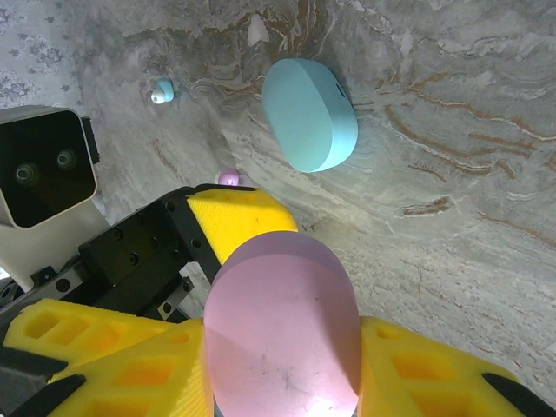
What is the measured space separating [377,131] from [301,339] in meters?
0.115

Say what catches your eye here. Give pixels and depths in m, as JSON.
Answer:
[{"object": "blue earbud", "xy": [162, 89], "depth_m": 0.308}, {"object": "pink earbud", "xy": [228, 176], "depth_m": 0.258}, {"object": "oval pink charging case", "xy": [282, 334], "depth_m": 0.080}, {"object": "closed light blue case", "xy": [308, 113], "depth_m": 0.160}]

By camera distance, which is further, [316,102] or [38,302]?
[316,102]

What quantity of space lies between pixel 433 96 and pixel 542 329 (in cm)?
10.0

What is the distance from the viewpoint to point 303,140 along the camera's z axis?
166 mm

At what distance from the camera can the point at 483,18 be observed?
4.70 inches

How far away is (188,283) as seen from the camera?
8.36 inches

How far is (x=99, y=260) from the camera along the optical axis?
15.9 centimetres

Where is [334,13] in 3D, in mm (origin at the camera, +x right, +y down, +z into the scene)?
(27, -96, 166)

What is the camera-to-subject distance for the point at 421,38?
0.137 meters

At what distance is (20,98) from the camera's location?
599 millimetres

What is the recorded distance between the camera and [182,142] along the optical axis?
0.328 metres

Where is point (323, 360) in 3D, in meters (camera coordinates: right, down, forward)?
(0.011, 0.036, 0.081)

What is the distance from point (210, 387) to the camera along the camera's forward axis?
0.086 metres

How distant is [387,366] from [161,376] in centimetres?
4.6

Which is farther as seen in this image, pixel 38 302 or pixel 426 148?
pixel 426 148

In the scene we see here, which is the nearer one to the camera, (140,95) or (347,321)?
(347,321)

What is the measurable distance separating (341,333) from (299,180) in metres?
0.142
